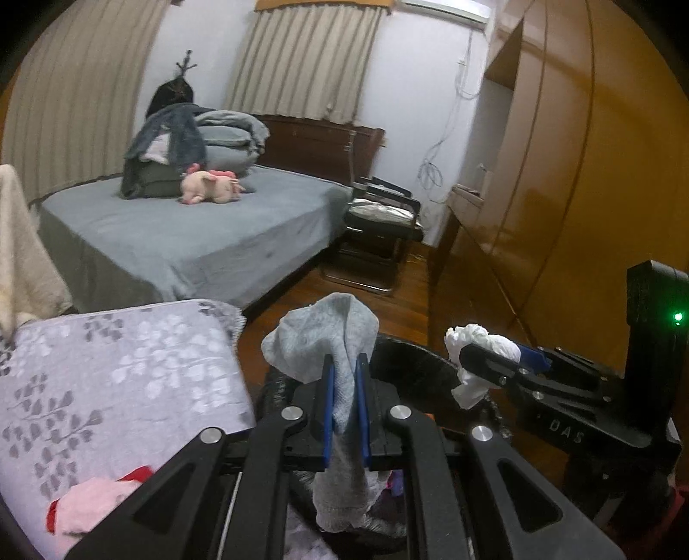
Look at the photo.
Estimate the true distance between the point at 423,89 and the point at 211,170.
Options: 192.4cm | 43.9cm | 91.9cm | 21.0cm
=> 192.4cm
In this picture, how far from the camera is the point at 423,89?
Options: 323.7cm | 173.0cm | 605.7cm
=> 173.0cm
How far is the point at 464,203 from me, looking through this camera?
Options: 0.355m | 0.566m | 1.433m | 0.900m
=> 1.433m
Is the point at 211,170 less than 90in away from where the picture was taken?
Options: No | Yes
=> Yes
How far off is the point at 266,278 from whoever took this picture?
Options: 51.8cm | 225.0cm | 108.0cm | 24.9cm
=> 108.0cm
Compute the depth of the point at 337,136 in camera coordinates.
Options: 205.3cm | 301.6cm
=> 205.3cm
